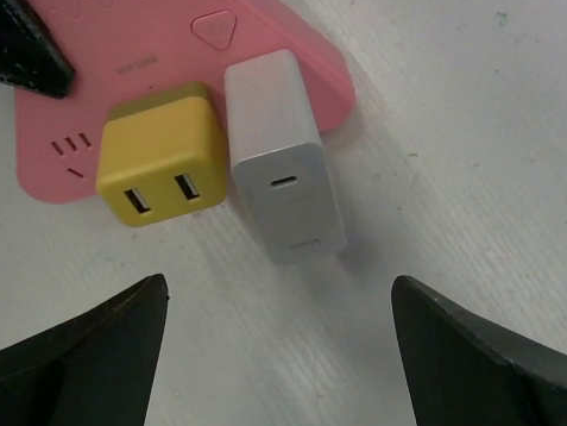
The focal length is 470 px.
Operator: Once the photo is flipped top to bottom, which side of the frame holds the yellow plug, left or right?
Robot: Left
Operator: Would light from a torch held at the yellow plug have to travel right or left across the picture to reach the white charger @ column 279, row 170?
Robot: Right
